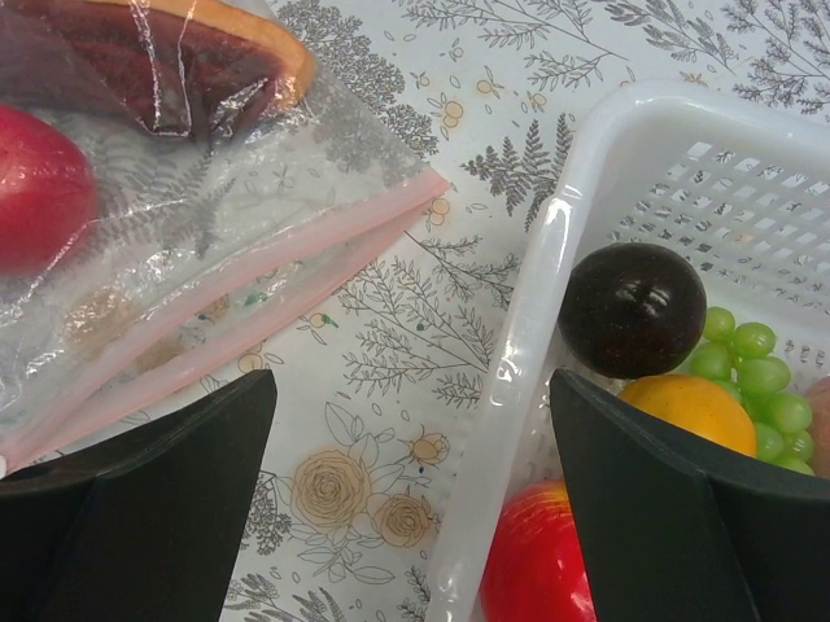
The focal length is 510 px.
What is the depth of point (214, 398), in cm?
11.7
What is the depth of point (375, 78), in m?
0.30
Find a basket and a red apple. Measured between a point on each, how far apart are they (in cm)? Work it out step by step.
Basket: at (710, 175), depth ≈ 20.9 cm
Red apple: at (47, 182), depth ≈ 22.2 cm
Offset across the image ≈ 28.5 cm
Depth offset = 22.2 - 20.9 = 1.3 cm
Straight-line distance = sqrt(offset across the image^2 + depth offset^2) = sqrt(28.5^2 + 1.3^2) = 28.5 cm
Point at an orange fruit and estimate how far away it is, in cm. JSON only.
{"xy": [690, 402], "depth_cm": 21.1}
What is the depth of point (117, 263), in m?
0.27
